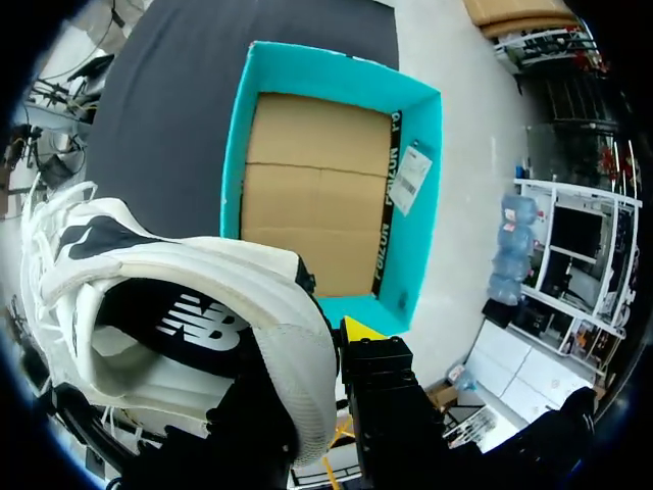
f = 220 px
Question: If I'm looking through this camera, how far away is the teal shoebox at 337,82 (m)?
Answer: 0.272m from the camera.

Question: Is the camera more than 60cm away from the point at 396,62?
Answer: No.

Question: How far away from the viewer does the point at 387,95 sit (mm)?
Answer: It's 298mm away.

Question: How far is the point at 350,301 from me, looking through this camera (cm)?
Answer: 42.6cm, roughly.

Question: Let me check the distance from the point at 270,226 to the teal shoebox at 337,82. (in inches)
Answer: Estimated: 10.6in.

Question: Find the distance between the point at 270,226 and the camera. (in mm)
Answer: Its depth is about 373mm.

